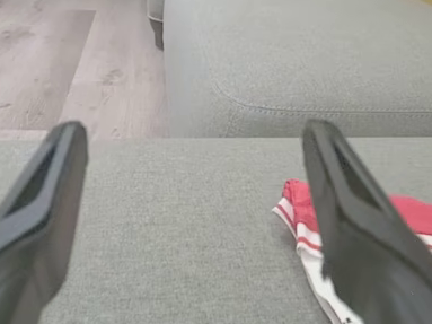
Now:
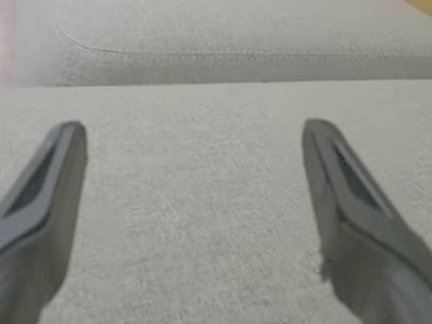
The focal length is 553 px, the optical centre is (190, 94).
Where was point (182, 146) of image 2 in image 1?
hidden
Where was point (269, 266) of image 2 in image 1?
hidden
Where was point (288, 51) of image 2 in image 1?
[426, 109]
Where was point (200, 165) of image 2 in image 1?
hidden
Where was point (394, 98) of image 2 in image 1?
out of view
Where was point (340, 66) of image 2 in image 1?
out of view
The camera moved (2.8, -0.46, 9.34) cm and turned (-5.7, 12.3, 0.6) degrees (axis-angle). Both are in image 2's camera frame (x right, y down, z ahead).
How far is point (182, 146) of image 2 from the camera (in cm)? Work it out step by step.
In image 1: hidden, so can't triangulate
Depth: about 30.1 cm
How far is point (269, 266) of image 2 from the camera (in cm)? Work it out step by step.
In image 1: hidden, so can't triangulate
Depth: about 22.3 cm
